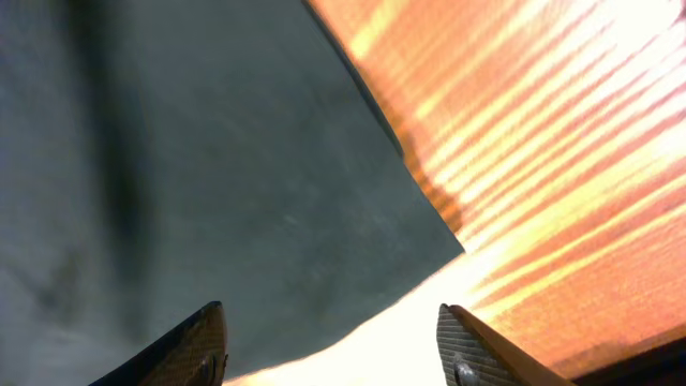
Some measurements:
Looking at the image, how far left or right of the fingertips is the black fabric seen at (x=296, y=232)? Left by 21 mm
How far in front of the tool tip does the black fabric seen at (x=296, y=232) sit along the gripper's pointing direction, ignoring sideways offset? 73 mm
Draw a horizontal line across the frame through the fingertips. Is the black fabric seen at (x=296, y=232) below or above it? Above
